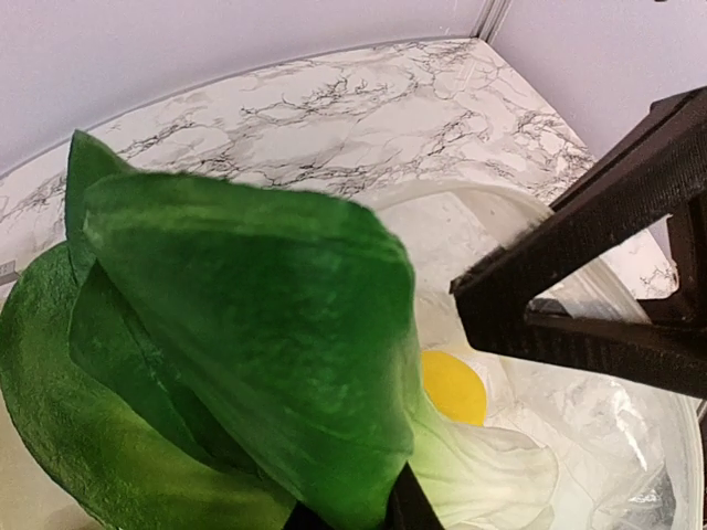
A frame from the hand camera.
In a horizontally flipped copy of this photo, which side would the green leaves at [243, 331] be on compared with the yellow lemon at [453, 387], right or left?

right

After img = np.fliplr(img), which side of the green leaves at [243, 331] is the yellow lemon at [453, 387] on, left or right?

left

